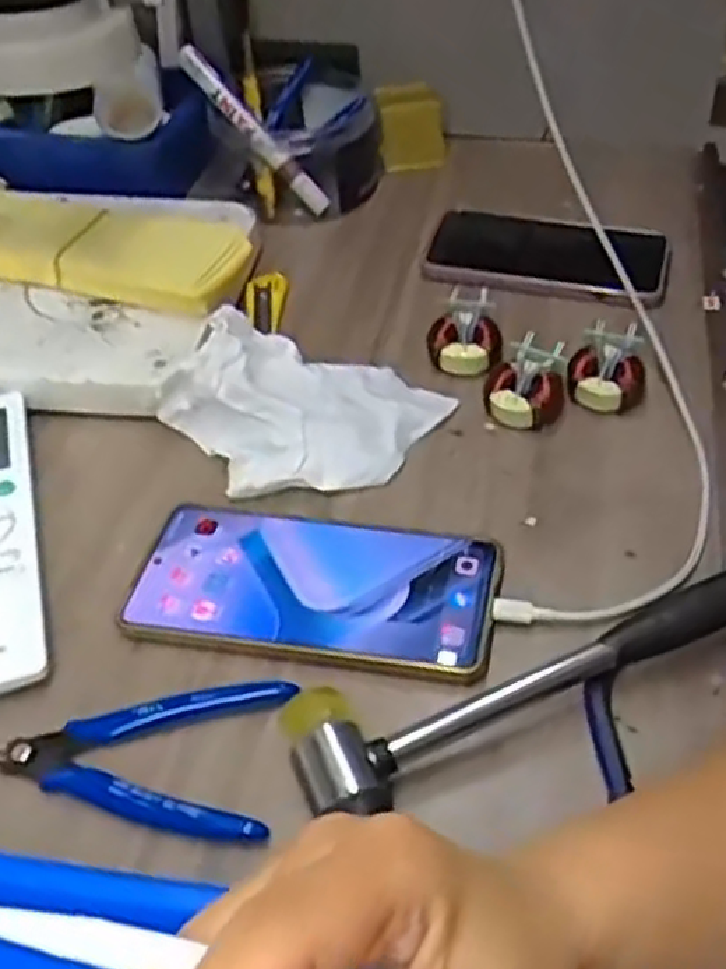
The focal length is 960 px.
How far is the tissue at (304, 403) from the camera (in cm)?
51.1
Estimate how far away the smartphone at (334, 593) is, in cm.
43.8
